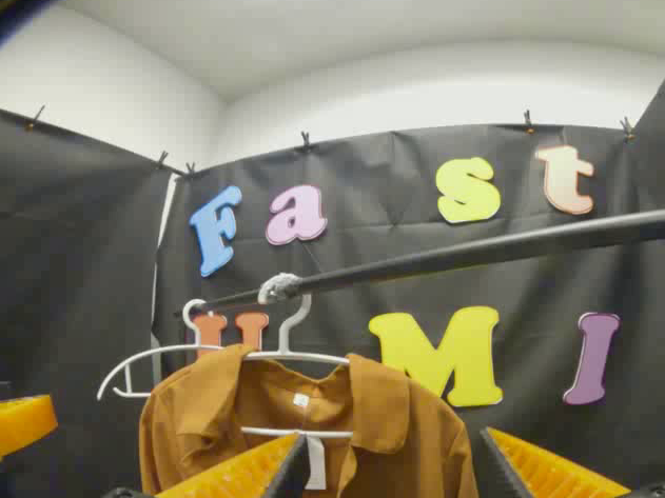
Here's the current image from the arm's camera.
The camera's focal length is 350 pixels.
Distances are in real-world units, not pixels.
Measure pixel (x=590, y=124) to pixel (x=626, y=173), straight line. Answer: 45.2 centimeters
Depth estimate for pixel (x=626, y=173), please. Answer: 95.1 centimeters
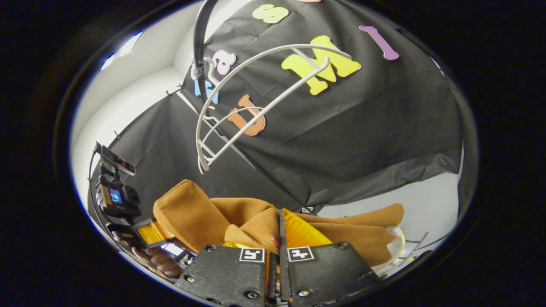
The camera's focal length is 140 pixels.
Measure pixel (x=284, y=86) to pixel (x=344, y=130), straight line. Answer: 46.0 centimeters
Depth estimate for pixel (x=317, y=212), please. Answer: 134.8 centimeters
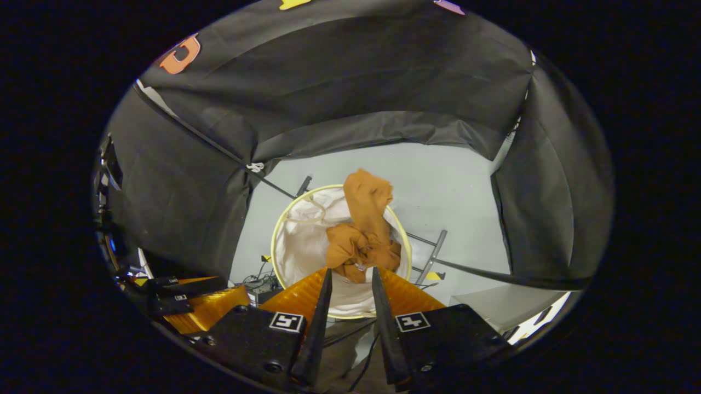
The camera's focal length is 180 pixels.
Measure pixel (x=235, y=124) to pixel (x=214, y=116), straight line. Answer: 14.9 centimeters
Depth estimate for pixel (x=229, y=236), please. Answer: 101.0 centimeters
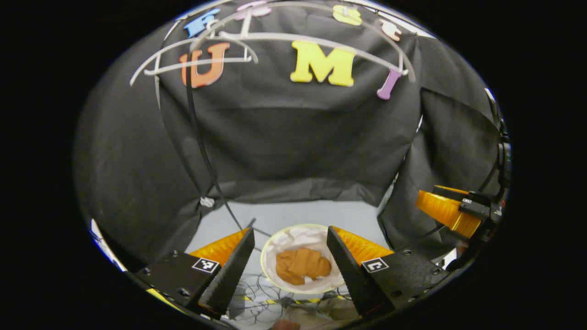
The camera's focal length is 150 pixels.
Measure pixel (x=371, y=198) to pixel (x=305, y=86), straight line. Answer: 102.2 centimeters
Depth estimate for pixel (x=394, y=112), please. Answer: 64.4 centimeters
